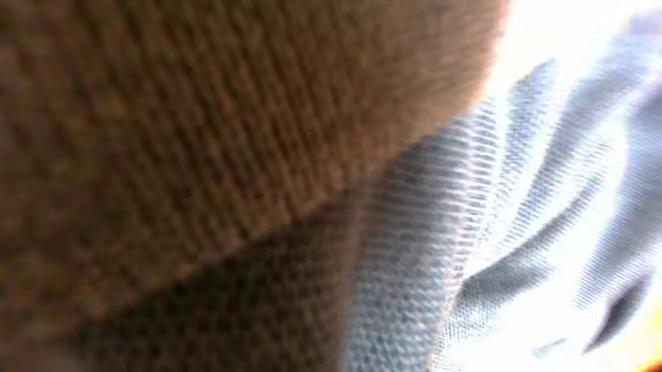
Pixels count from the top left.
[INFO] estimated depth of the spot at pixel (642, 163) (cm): 19
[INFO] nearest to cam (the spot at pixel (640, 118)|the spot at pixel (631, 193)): spot at pixel (640, 118)
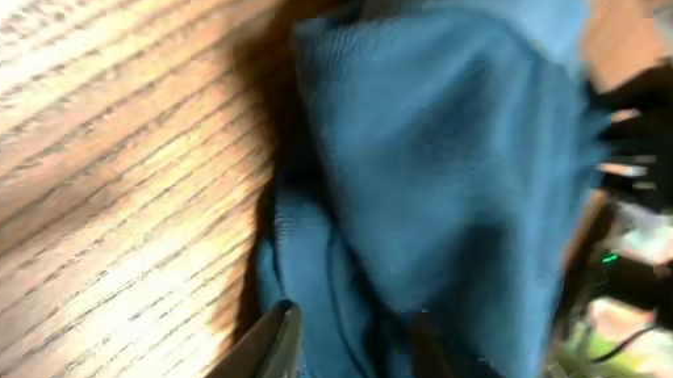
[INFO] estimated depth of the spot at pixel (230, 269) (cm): 14
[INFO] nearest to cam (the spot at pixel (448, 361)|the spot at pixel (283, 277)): spot at pixel (448, 361)
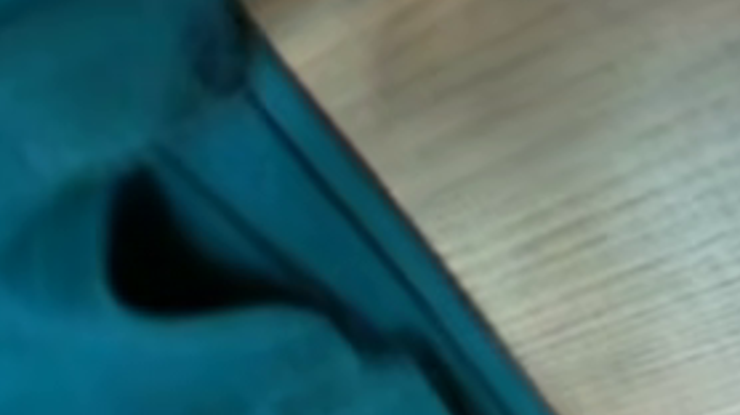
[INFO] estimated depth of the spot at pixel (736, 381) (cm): 17
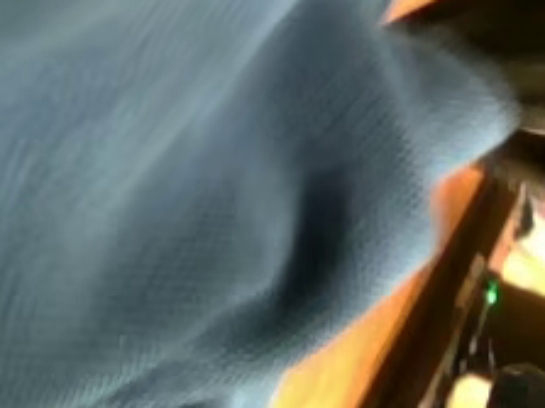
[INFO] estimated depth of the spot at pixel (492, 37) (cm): 15
